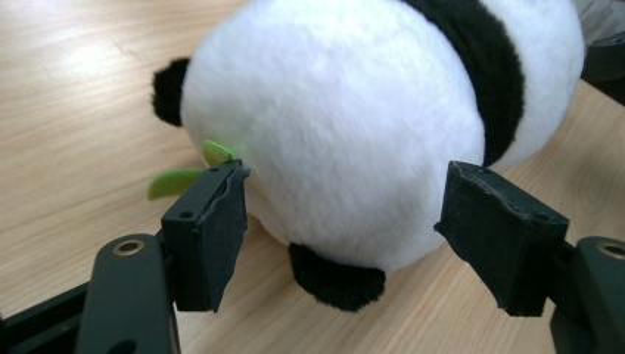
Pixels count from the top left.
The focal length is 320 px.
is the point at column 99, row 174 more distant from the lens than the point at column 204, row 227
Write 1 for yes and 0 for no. 1
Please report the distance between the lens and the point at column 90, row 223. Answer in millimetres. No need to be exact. Looks like 156 mm.
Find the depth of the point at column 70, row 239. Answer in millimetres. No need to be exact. 150 mm from the camera.
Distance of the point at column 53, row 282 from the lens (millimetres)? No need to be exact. About 138 mm from the camera.
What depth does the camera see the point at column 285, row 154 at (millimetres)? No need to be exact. Close to 114 mm.
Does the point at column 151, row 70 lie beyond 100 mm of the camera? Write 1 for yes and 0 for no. 1
